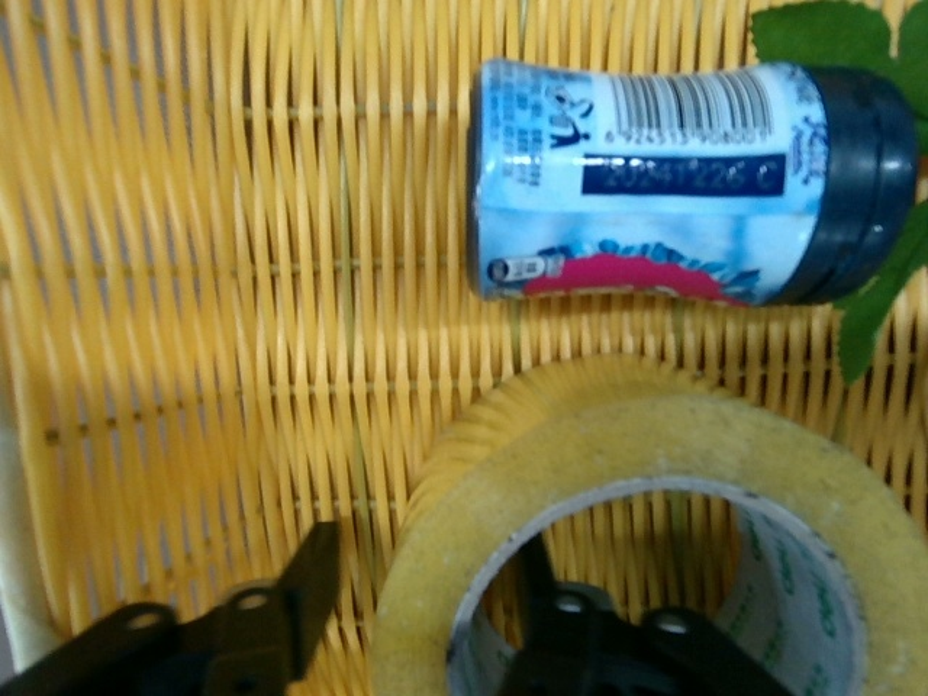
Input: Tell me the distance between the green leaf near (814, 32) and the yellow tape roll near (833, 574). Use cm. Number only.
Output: 12
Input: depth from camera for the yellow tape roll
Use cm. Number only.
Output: 11
